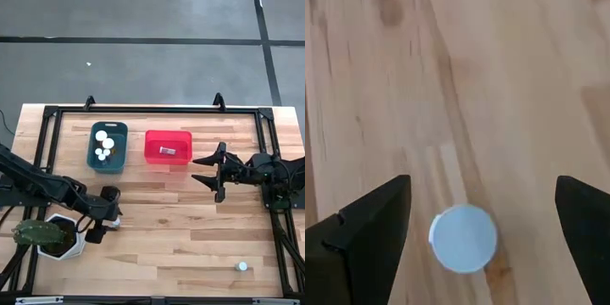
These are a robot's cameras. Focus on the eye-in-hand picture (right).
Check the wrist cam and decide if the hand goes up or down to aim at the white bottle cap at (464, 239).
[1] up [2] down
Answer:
[2]
